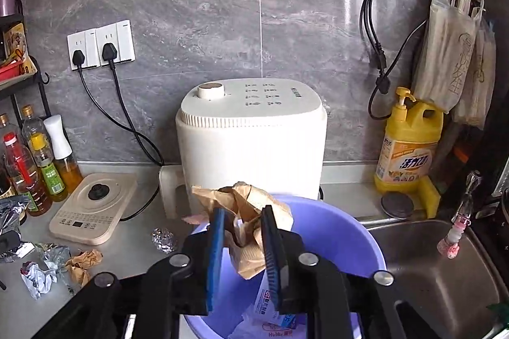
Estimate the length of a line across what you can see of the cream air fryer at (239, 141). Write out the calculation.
Actual span ~ 18.2 cm
Opposite edges: (179, 149), (325, 132)
Span in pixels = sqrt((325 - 179)**2 + (149 - 132)**2) = 147 px
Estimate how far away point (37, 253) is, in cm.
36.4
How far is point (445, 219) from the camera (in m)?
0.40
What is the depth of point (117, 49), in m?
0.45
